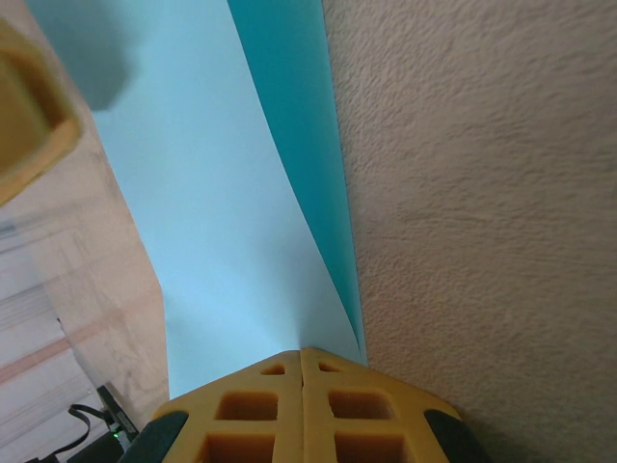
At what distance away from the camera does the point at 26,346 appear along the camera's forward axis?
0.63 metres

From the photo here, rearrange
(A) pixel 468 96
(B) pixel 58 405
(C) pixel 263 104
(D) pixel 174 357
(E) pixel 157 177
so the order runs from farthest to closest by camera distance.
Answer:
(B) pixel 58 405 → (D) pixel 174 357 → (E) pixel 157 177 → (C) pixel 263 104 → (A) pixel 468 96

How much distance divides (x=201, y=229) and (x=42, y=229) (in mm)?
308

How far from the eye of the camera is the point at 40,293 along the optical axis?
622mm

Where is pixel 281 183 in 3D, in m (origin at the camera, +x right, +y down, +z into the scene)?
(-0.004, -0.008, 0.069)

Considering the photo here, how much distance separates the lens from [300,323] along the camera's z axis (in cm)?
8.4

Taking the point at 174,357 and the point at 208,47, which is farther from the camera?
the point at 174,357

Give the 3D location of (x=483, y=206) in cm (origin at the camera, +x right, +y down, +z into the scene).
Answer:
(2.1, -0.3, 4.5)

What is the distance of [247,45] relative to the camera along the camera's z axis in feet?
0.20

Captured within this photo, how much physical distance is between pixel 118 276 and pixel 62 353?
0.61 meters

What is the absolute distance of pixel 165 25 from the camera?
0.249 ft

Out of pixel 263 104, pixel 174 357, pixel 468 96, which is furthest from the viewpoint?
pixel 174 357

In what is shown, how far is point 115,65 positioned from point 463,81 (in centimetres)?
9.4

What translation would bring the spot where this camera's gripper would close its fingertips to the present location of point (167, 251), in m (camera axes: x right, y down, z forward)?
(-0.047, -0.026, 0.034)

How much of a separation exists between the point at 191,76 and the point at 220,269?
1.93 inches

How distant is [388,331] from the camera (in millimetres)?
66

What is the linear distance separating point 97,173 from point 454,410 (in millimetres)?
148

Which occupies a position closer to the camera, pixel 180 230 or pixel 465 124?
pixel 465 124

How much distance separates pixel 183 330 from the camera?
5.71 inches

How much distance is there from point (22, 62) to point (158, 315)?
128mm

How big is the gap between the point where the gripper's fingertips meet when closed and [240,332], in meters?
0.03

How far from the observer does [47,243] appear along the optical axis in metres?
0.35

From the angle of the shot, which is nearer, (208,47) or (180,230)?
(208,47)

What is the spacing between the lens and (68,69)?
5.06 inches

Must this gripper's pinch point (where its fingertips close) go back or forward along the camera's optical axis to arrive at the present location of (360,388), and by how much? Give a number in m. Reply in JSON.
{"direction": "back", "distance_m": 0.022}

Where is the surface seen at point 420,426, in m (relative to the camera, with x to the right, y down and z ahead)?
(0.018, 0.031, 0.059)

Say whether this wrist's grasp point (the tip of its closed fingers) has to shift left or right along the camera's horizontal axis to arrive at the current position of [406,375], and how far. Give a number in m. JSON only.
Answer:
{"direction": "right", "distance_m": 0.017}
